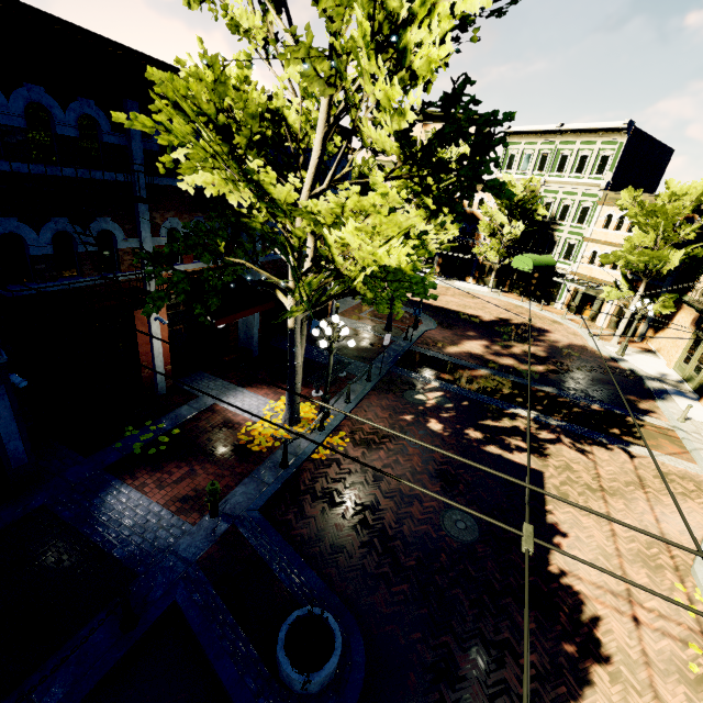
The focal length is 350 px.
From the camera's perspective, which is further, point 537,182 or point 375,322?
point 537,182

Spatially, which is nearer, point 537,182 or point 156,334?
point 156,334

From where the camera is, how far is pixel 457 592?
7391 millimetres

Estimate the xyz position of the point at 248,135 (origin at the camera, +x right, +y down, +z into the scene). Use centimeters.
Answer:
(-198, -417, 679)

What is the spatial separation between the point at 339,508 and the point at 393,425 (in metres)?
4.17

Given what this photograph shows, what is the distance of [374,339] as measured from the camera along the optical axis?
19094 mm

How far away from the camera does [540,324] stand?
88.2 feet

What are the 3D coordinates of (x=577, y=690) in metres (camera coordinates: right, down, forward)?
(3.94, 5.91, 6.13)

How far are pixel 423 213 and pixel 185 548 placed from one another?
8167 mm

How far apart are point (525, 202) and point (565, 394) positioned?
19.5 meters

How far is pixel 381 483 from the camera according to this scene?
987 centimetres

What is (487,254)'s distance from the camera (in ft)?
106

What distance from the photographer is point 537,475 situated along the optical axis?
1111cm

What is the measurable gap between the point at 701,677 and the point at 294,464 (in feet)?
30.4

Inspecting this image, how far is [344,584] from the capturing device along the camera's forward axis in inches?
284

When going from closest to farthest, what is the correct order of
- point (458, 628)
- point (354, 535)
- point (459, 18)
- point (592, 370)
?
point (459, 18), point (458, 628), point (354, 535), point (592, 370)

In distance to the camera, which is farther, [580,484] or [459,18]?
[580,484]

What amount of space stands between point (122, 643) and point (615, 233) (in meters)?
35.1

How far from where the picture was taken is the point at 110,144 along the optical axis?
337 inches

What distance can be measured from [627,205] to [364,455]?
2322 cm

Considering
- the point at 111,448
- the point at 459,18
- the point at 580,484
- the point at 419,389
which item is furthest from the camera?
the point at 419,389

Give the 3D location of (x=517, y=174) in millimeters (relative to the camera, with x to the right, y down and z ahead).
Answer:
(15801, -16844, 33375)

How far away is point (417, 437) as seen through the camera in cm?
1200
